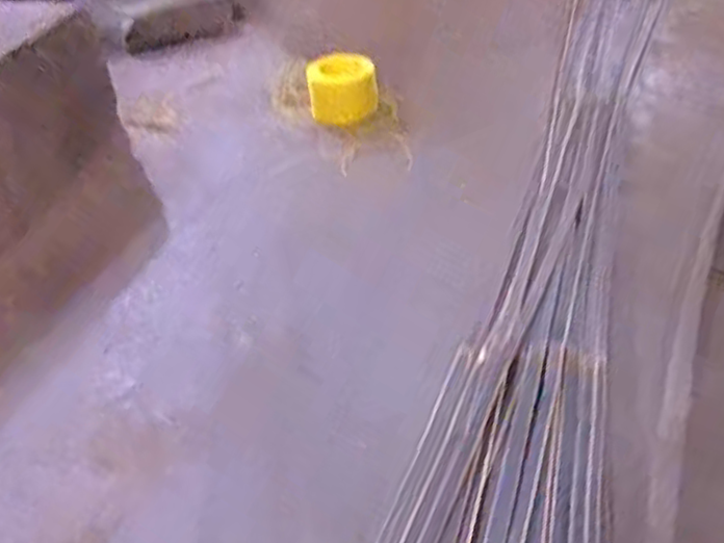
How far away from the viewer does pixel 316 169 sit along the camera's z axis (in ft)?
3.366

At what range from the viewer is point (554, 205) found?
2.842 feet

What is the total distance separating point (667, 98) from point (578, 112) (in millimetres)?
166

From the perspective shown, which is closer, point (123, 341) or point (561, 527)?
point (561, 527)

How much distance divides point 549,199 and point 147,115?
24.63 inches

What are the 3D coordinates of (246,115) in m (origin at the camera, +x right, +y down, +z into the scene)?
(-0.178, -0.238, 1.155)

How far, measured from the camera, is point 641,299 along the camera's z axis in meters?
0.744

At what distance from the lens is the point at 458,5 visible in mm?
1665

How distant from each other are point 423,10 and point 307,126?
2.241 feet

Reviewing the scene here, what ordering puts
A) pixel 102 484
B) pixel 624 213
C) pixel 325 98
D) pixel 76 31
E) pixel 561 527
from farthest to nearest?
pixel 325 98 > pixel 76 31 > pixel 624 213 > pixel 102 484 > pixel 561 527

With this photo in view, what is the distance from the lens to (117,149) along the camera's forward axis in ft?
3.333

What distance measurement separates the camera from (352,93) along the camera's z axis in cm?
107.9

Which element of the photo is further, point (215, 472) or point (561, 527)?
point (215, 472)

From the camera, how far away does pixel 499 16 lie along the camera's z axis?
1652 millimetres

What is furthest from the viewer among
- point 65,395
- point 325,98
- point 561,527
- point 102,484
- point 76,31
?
point 325,98

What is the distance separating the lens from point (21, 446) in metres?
0.663

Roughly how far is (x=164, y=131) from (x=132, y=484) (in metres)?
0.624

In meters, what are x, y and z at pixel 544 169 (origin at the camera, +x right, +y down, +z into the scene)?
(0.227, -0.127, 0.936)

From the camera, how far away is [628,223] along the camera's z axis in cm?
83.3

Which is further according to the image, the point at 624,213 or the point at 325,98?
the point at 325,98

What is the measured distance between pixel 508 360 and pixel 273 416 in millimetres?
217

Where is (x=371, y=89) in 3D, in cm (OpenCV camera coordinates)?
(1.4, -25.9, 107.6)

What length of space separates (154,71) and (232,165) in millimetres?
335
